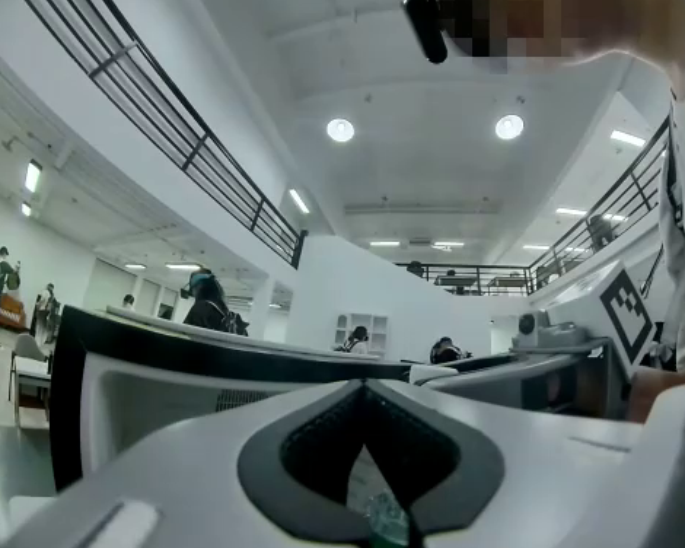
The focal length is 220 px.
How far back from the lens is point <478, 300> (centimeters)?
377.9 centimeters.
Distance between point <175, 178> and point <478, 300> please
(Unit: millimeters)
5139 millimeters.
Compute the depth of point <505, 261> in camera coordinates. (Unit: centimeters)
751.8 centimeters.
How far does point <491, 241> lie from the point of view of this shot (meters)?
7.000 meters.
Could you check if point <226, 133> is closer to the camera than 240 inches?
Yes.
